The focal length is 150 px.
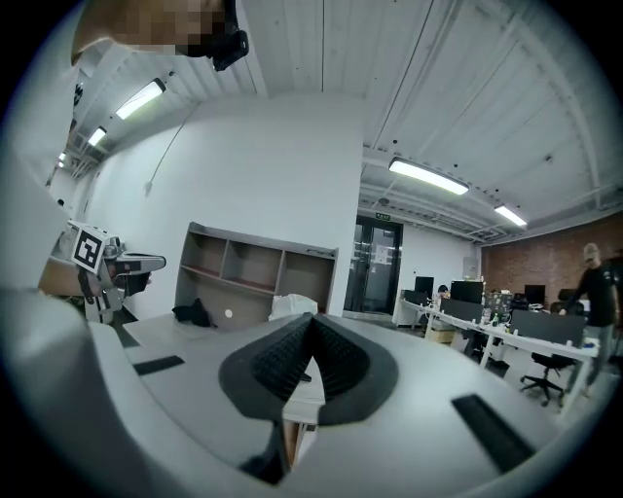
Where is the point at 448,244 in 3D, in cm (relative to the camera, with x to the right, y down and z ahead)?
(388.9, 2.7, 340.0)

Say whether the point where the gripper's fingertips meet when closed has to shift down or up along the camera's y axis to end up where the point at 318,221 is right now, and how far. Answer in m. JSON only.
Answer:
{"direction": "up", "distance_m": 0.184}

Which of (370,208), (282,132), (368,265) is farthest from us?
(368,265)

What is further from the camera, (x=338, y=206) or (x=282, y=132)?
(x=282, y=132)

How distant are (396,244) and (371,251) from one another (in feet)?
2.485

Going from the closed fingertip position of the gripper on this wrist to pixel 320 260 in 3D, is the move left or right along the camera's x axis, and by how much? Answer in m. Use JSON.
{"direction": "right", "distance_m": 0.042}

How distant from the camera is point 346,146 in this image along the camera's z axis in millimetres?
936

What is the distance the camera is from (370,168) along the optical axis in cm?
214.3

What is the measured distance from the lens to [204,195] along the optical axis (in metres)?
0.886

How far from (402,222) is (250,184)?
3.890 m

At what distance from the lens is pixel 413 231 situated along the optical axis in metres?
3.531

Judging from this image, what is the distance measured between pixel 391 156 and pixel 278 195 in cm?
183.9

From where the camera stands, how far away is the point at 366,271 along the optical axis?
3546 millimetres

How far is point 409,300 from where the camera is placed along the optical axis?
2.900 meters

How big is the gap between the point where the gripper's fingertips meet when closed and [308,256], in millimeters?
697

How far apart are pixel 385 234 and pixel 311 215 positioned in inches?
134.40

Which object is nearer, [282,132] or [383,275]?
[282,132]

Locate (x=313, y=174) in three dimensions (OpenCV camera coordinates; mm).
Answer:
(-3, -446, 894)

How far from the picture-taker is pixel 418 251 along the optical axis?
3435 millimetres

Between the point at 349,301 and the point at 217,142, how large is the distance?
3.773m

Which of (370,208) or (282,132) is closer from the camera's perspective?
(282,132)

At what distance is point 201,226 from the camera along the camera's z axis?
0.805 m

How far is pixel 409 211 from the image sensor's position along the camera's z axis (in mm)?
3270

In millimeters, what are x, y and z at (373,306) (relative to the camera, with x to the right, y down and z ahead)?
(1494, 1606, 3415)

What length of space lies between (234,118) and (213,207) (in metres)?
0.951

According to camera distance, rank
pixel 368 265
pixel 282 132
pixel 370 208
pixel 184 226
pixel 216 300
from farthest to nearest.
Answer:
pixel 368 265
pixel 370 208
pixel 282 132
pixel 184 226
pixel 216 300

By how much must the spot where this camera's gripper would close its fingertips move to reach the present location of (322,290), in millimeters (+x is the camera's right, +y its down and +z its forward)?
(52, 201, 670)
